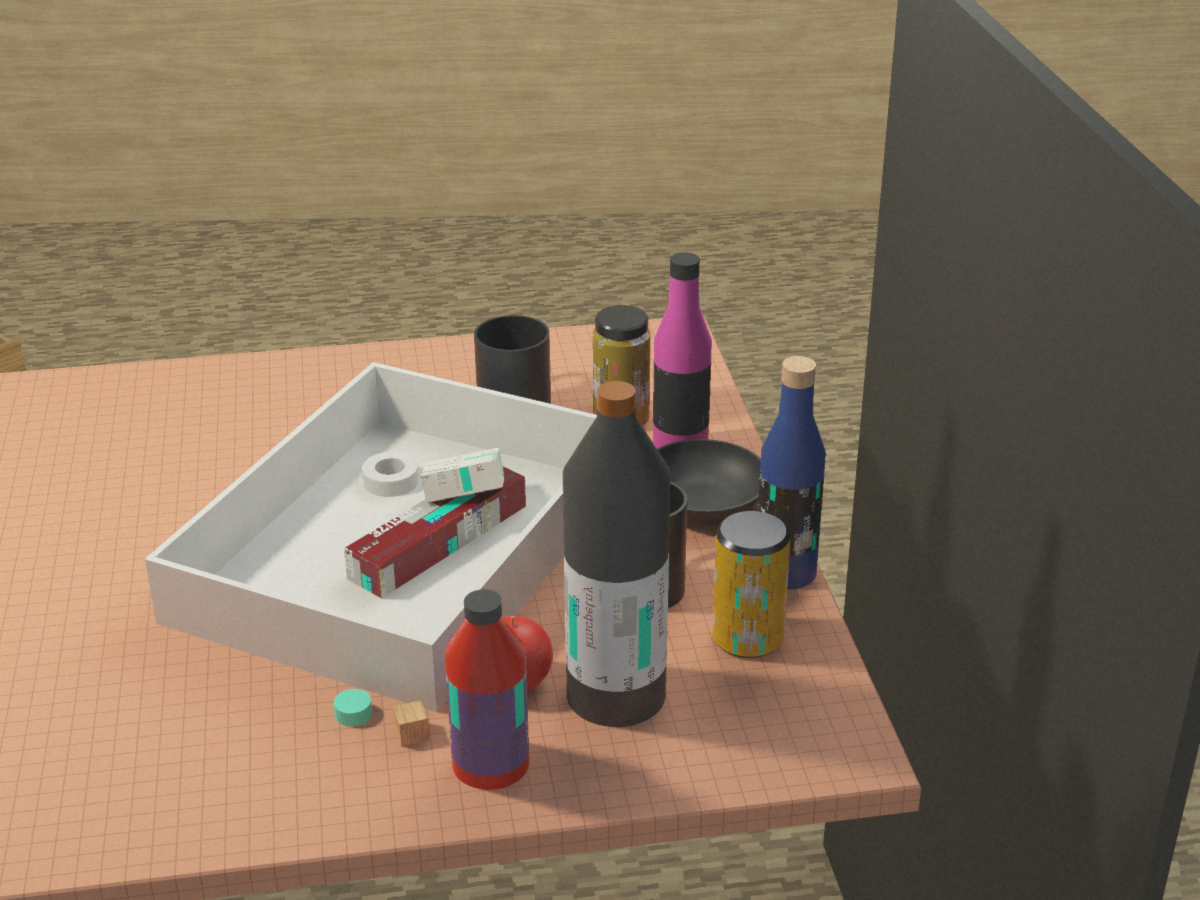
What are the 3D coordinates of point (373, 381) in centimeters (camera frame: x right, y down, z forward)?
(-24.6, -7.4, 188.8)

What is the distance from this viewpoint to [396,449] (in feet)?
6.152

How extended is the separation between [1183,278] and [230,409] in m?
1.058

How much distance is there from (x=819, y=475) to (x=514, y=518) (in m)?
0.332

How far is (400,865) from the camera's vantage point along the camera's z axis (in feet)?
4.555

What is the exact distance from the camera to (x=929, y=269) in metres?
1.953

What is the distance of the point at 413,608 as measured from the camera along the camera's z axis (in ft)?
5.375

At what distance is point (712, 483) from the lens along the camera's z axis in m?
1.814

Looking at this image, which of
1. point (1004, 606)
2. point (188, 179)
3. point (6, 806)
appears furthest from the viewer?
point (188, 179)

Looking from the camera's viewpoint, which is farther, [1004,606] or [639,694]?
[1004,606]

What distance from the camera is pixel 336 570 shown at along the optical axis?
1690mm

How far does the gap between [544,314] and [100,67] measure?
1319 mm

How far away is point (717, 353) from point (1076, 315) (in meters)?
0.568

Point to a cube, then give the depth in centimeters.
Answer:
[411,723], 147.1 centimeters

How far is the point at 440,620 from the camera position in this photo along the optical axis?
5.323 ft

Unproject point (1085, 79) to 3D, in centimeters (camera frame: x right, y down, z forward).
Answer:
(125.3, -95.6, 448.4)

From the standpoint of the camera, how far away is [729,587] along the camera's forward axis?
1540 millimetres

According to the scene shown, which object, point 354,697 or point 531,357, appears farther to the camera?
point 531,357
